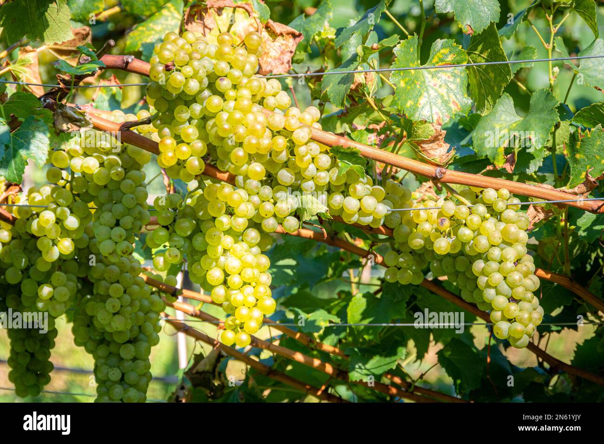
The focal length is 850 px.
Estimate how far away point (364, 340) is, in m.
0.881
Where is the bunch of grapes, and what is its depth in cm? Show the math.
Position in the image: (473, 256)
Edge pixels: (412, 205), (542, 311)
Apparent size = sqrt((542 - 412)^2 + (311 - 205)^2) = 168 px
True size: about 13.8 cm
Distance from the camera = focal length * true size / apparent size = 850 * 13.8 / 168 = 69.8 cm
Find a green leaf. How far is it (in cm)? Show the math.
Position in the image: (487, 74)
Edge pixels: (485, 112), (489, 25)
Apparent size = sqrt((489 - 485)^2 + (112 - 25)^2) = 87 px
True size: about 7.7 cm
Distance from the camera = focal length * true size / apparent size = 850 * 7.7 / 87 = 75.2 cm
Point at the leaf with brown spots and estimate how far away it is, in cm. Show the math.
Position in the image: (430, 82)
Edge pixels: (412, 36), (447, 121)
Apparent size = sqrt((447 - 412)^2 + (121 - 36)^2) = 92 px
True size: about 7.8 cm
Distance from the camera = focal length * true size / apparent size = 850 * 7.8 / 92 = 72.1 cm
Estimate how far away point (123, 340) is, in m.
0.772
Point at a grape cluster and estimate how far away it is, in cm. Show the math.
Position in the image: (119, 330)
Edge pixels: (120, 259), (121, 401)
Apparent size = sqrt((121 - 120)^2 + (401 - 259)^2) = 142 px
True size: about 12.8 cm
Distance from the camera = focal length * true size / apparent size = 850 * 12.8 / 142 = 76.6 cm
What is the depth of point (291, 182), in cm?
68.8
